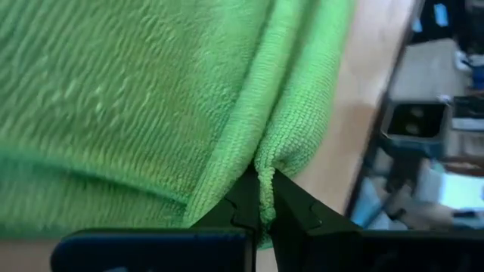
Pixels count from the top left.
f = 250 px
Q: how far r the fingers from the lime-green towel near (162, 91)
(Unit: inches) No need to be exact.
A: Approx. 2 inches
